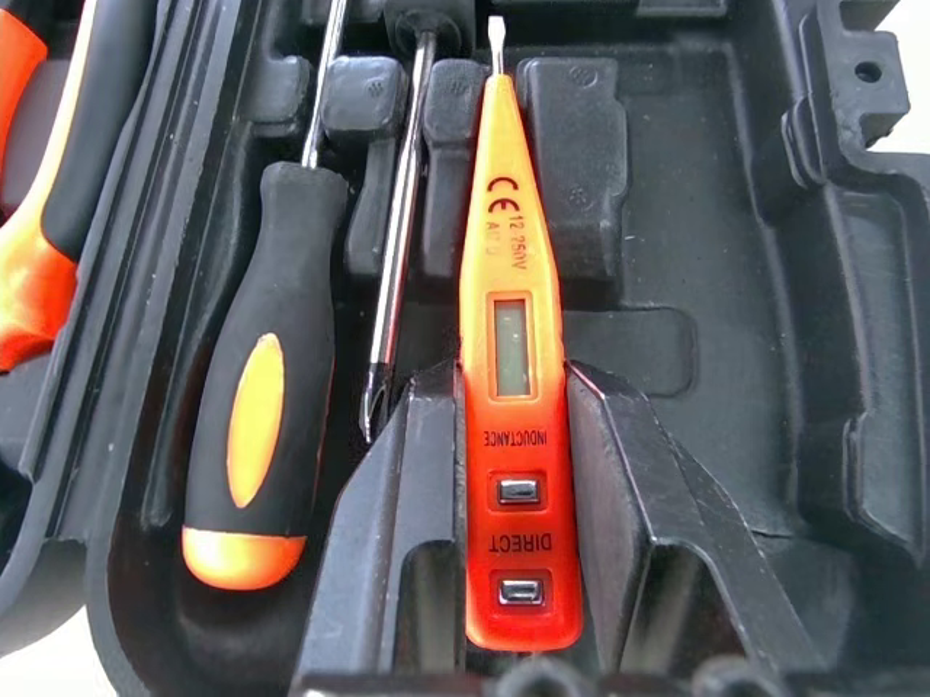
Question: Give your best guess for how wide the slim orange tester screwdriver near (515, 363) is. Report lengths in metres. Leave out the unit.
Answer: 0.016

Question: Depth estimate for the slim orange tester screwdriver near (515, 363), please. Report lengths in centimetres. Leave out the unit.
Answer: 9.1

